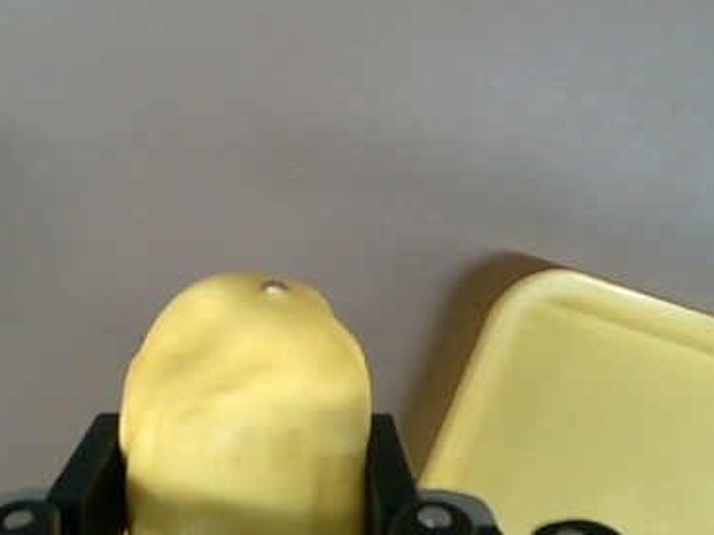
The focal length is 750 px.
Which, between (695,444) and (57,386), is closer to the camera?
(57,386)

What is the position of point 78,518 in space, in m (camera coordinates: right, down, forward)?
(-0.045, 0.041, 0.123)

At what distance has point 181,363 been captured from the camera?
149 mm

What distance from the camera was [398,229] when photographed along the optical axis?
0.389 meters

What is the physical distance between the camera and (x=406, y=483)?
134 mm

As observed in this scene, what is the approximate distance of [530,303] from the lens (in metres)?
0.411

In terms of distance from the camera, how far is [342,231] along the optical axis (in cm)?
38.5

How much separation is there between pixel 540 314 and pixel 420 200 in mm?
93

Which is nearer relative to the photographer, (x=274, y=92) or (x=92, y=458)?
(x=92, y=458)

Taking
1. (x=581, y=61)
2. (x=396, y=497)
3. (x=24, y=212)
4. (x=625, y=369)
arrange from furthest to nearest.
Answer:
(x=625, y=369)
(x=581, y=61)
(x=24, y=212)
(x=396, y=497)

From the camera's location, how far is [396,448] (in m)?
0.148

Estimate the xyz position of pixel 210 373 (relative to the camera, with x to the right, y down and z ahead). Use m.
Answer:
(-0.029, 0.020, 0.146)

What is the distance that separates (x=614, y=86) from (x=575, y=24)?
0.126ft

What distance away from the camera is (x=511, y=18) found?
0.367 m

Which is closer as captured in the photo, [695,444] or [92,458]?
[92,458]

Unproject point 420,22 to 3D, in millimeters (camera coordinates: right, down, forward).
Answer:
(31, -120, 361)

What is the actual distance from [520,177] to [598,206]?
4.6 cm

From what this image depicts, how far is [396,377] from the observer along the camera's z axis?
1.348 ft

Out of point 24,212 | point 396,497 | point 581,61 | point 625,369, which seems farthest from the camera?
point 625,369

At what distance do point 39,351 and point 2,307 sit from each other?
0.030 meters

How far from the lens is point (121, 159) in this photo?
0.356 meters

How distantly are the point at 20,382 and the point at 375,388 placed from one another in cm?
18.5

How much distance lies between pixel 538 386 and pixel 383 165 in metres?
0.150
